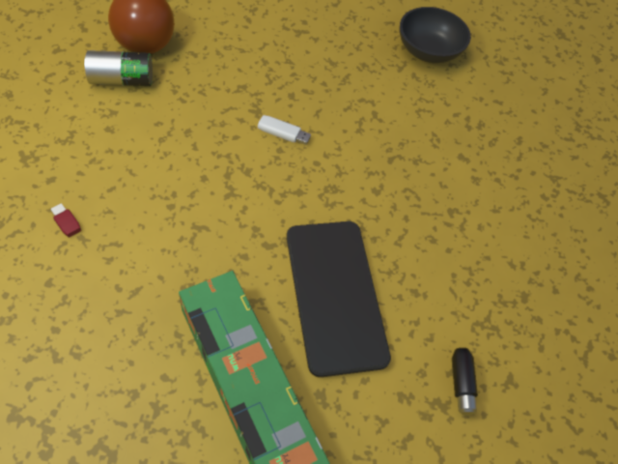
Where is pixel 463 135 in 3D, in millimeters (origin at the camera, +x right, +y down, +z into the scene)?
(161, -100, 646)

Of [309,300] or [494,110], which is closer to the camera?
[309,300]

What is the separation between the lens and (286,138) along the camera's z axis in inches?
24.17

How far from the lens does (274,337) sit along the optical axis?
0.506 meters

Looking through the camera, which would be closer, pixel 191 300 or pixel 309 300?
pixel 191 300

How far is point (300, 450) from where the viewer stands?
0.425 meters

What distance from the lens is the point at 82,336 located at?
19.28 inches

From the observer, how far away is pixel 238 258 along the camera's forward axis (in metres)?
0.542

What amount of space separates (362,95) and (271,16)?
15.3 cm

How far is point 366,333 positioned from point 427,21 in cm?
39.9

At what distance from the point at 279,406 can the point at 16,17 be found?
0.521m

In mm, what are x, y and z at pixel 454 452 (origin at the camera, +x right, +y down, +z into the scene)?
(111, 168, 471)

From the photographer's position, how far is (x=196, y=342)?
0.492 m

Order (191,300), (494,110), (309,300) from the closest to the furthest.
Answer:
1. (191,300)
2. (309,300)
3. (494,110)

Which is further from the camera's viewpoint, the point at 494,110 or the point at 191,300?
the point at 494,110

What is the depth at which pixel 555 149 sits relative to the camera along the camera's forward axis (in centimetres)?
64.9

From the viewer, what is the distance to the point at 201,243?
1.792ft

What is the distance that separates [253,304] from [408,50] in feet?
1.138

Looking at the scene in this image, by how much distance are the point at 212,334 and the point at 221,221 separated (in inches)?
5.12

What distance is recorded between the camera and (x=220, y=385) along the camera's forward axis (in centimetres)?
44.4

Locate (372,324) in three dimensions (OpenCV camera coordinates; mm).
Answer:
(52, 77, 512)

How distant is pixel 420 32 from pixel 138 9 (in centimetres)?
31.8

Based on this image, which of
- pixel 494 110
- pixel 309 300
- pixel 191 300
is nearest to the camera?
pixel 191 300
